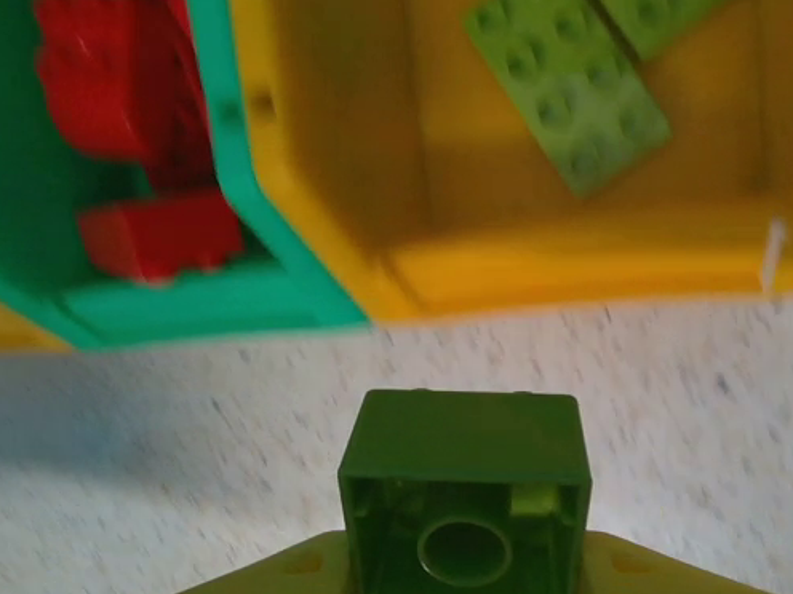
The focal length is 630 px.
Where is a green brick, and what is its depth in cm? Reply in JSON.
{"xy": [571, 80], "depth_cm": 17.3}
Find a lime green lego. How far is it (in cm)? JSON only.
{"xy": [496, 511], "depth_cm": 8.5}
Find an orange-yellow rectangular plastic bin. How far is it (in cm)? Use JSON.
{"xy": [397, 155], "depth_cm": 18.0}
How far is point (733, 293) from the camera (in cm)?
14.9
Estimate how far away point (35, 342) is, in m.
0.234
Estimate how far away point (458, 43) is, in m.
0.190
